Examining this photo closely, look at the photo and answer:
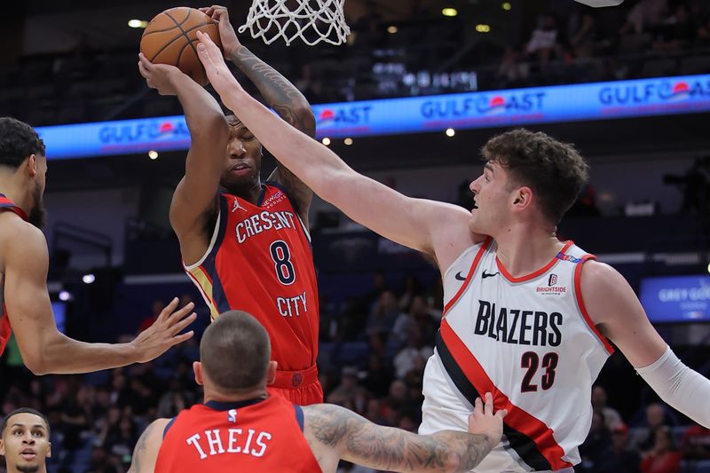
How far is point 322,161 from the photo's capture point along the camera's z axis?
12.4 ft

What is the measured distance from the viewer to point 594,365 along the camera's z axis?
142 inches

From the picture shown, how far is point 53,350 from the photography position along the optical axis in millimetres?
4438

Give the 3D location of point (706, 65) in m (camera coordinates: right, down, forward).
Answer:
(4.93, -2.41, 14.52)

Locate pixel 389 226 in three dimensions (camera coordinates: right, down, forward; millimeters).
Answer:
(123, -35, 3729)

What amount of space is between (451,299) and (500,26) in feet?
56.1

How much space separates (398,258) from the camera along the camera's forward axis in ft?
57.2

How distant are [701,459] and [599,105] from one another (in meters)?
6.02

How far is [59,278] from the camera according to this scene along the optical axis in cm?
1998

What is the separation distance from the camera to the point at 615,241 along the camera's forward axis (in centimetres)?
1648

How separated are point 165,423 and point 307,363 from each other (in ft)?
5.61

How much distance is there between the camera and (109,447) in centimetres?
1395

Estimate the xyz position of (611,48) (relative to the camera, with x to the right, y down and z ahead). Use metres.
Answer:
(3.97, -2.91, 15.98)

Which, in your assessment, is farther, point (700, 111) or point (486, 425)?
point (700, 111)

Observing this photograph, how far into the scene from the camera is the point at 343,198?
373cm

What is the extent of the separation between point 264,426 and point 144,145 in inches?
572

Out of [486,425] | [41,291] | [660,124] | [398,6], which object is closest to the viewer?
[486,425]

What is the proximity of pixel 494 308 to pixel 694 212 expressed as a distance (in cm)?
1354

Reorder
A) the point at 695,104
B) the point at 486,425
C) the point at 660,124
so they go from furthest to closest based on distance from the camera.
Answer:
1. the point at 660,124
2. the point at 695,104
3. the point at 486,425

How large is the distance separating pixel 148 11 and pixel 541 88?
10977 mm

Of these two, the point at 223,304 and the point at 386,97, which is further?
the point at 386,97

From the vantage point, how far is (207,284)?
4.83 meters

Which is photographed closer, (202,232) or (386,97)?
(202,232)
